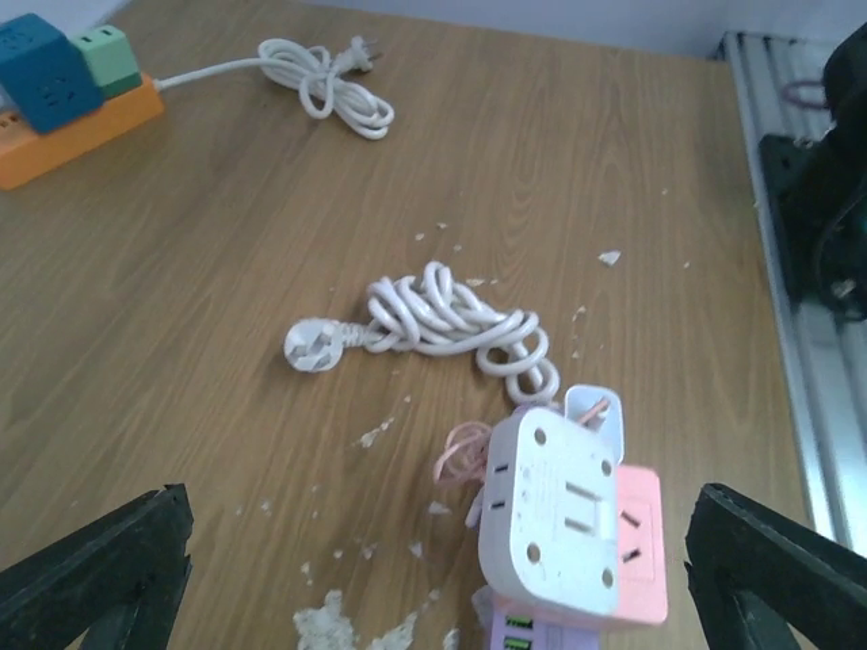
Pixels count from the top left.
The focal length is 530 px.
<question>Which direction, left or right, in the image should the white plug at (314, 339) be carried to place it onto the block at (46, 80)?</question>
<answer>Left.</answer>
<question>Which is nearer the left edge of the frame, the block at (46, 80) or the white plug?</question>
<answer>The block.</answer>
<question>Rotate this image 180 degrees: would the block at (46, 80) then appear higher than the white plug?</question>
<answer>No.</answer>
